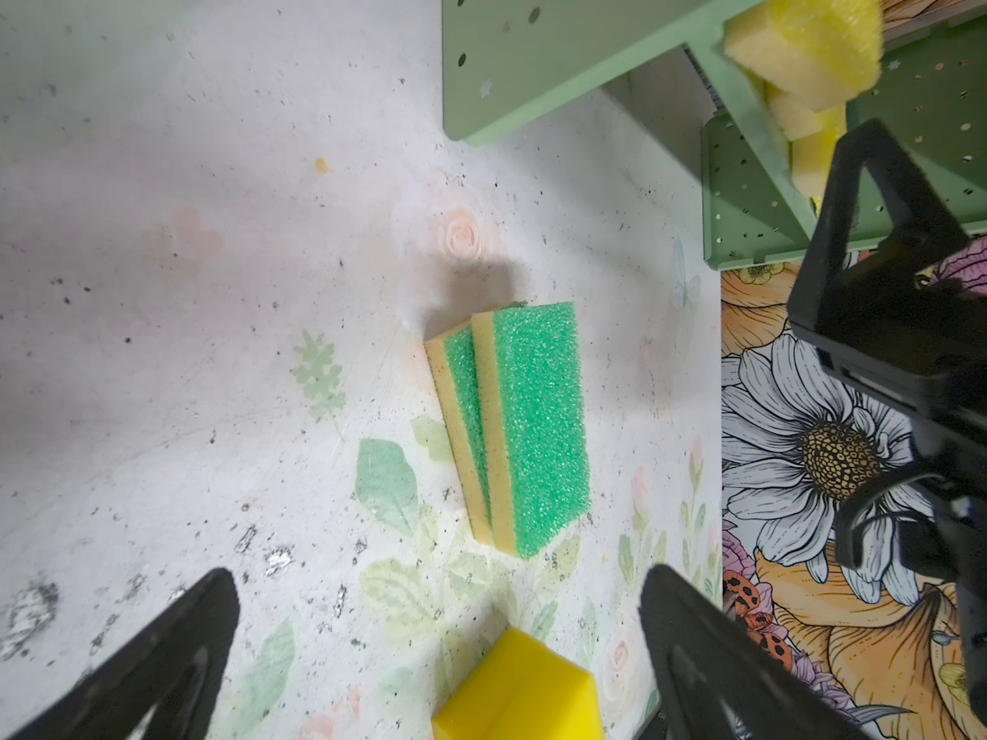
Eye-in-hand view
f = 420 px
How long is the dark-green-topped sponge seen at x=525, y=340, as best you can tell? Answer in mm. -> About 115 mm.
